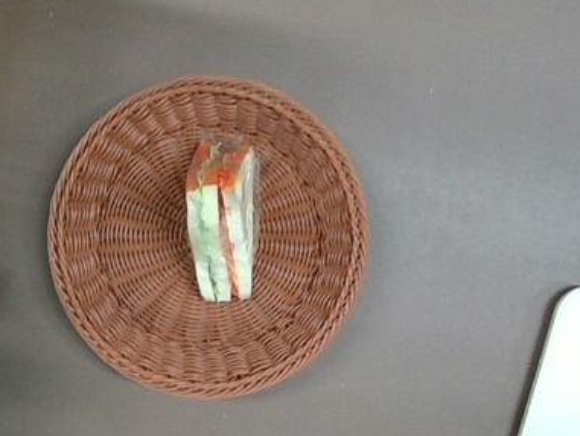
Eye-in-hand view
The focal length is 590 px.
Check whether the point at (480, 322) lies at a greater depth than the point at (137, 115).
Answer:
Yes
Quick check: how far is the point at (500, 240) from the point at (125, 87) (millimeters)?
Answer:
Roughly 406 mm
Find the distance between the point at (125, 87) and the camera. Give it in millimeters.
Answer:
Roughly 583 mm
